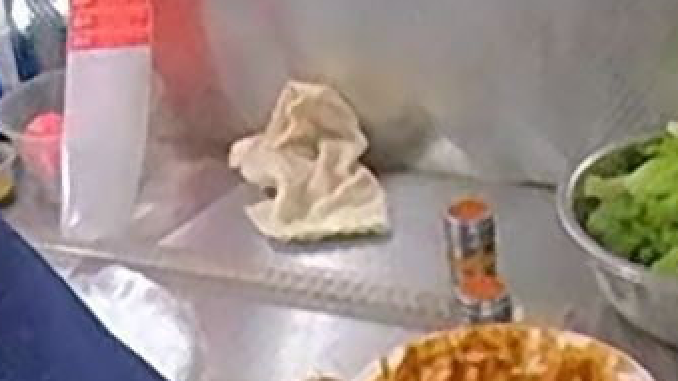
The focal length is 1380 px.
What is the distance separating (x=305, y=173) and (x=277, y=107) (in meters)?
0.09

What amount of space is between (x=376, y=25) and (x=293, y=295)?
1.073ft

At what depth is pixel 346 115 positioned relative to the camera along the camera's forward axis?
1.34 metres

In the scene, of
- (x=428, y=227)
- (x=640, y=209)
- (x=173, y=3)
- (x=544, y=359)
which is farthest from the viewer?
(x=173, y=3)

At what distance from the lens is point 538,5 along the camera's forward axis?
1.24 m

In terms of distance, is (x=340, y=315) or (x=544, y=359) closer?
(x=544, y=359)

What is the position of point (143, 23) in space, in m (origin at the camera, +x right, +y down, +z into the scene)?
(-0.190, -0.163, 1.342)

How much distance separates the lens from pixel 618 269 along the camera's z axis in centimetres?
102.1

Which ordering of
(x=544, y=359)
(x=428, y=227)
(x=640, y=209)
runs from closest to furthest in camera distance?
(x=544, y=359) → (x=640, y=209) → (x=428, y=227)

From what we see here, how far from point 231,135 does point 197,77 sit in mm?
68

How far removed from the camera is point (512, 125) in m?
1.31

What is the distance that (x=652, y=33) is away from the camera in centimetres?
123.3

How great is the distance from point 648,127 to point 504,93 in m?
0.15

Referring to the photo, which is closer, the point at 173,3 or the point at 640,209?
the point at 640,209

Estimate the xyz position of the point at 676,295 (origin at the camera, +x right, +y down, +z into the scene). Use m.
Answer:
(0.244, 0.076, 0.988)

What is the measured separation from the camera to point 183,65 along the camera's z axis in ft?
4.53

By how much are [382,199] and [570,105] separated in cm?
19.3

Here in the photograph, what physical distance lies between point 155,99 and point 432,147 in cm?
28.2

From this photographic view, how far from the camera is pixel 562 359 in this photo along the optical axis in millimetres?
817

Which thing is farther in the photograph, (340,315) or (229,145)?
(229,145)

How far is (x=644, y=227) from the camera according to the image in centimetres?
111.2

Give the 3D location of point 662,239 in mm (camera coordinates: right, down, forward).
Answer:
(259, 39, 1095)

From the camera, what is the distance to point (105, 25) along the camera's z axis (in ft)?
4.43
